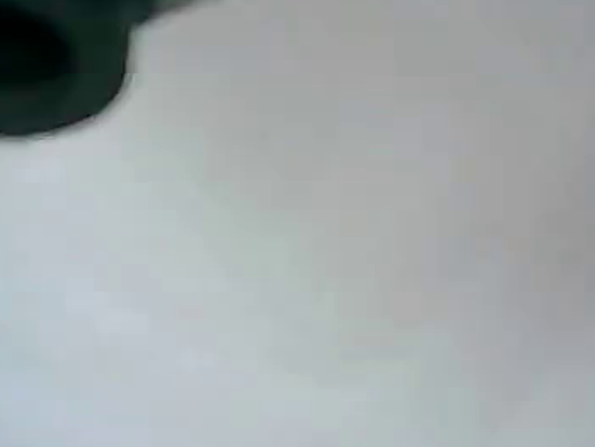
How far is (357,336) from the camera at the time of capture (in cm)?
20.6

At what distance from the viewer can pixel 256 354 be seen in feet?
0.651

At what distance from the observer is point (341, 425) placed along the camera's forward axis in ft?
0.633

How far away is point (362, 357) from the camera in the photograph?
203mm

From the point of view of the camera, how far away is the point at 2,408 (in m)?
0.187

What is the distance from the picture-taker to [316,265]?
0.712 feet
